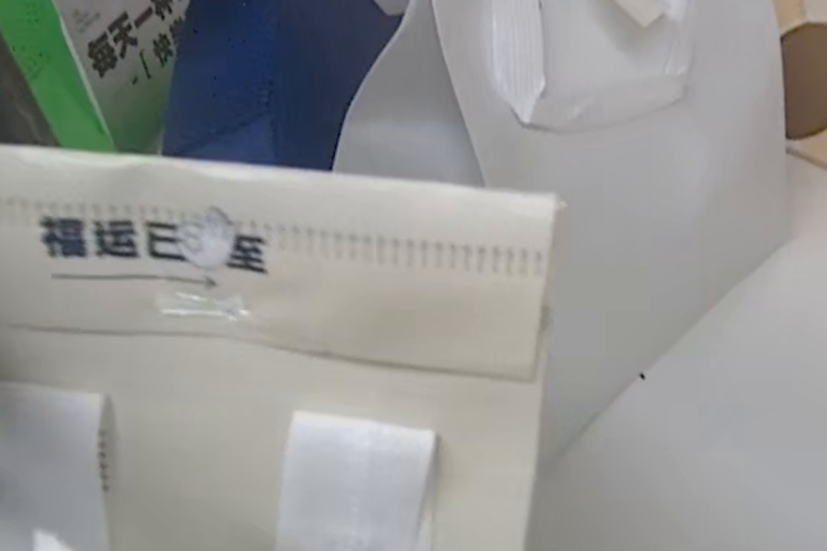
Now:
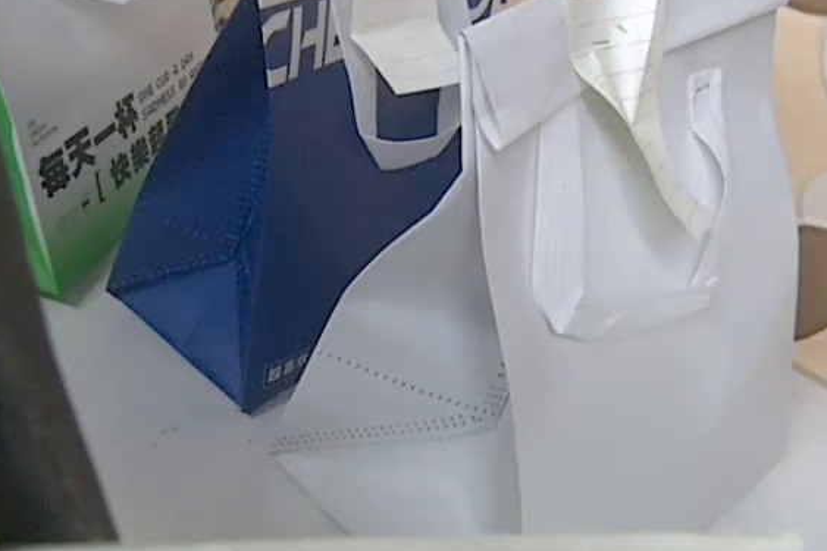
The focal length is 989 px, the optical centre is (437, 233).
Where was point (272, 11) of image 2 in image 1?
out of view
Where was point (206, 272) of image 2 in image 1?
[244, 128]
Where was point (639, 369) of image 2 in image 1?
[618, 156]
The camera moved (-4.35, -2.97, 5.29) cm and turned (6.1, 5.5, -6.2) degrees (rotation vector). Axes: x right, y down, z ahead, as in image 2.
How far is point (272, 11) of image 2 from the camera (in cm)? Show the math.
Match in image 1: out of view, so can't triangulate
Depth ≈ 39.8 cm
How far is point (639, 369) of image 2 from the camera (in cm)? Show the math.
Match in image 1: (618, 156)
Lens distortion: small, but non-square pixels can throw off triangulation
Depth ≈ 40.6 cm
